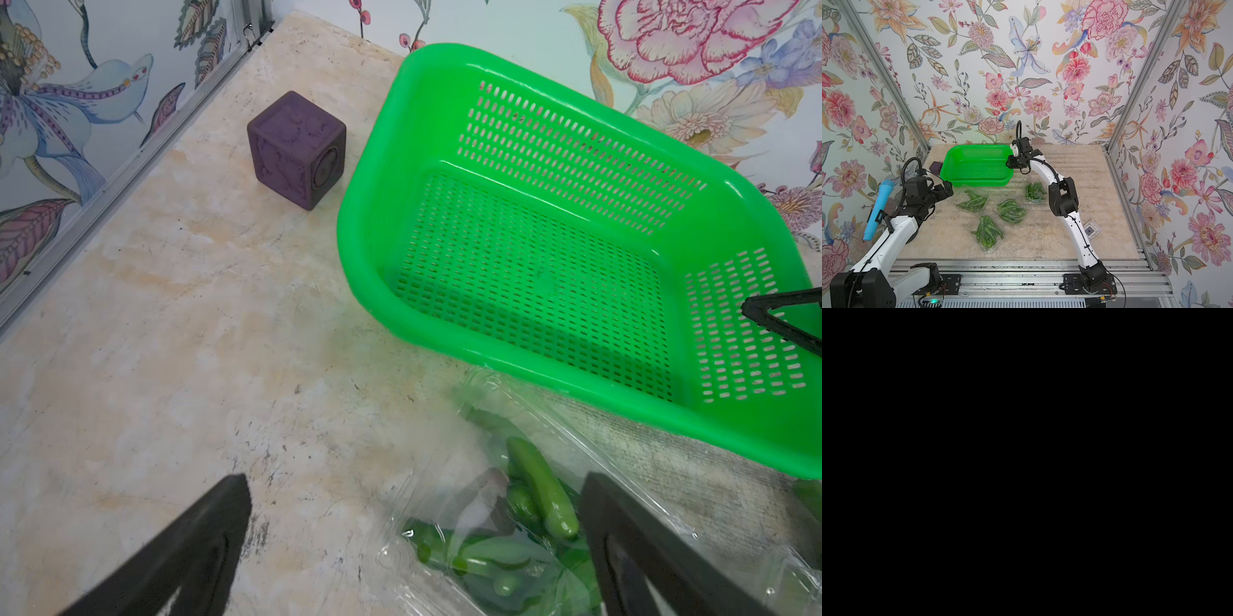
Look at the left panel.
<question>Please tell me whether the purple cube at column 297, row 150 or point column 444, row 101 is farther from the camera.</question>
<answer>point column 444, row 101</answer>
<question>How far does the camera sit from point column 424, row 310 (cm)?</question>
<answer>28.9 centimeters</answer>
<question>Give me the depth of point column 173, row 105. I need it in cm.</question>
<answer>36.7 centimeters</answer>
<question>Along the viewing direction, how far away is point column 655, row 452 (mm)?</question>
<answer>297 millimeters</answer>
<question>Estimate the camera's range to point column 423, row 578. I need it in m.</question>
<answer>0.221 meters</answer>
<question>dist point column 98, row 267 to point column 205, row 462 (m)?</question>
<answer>0.151 meters</answer>
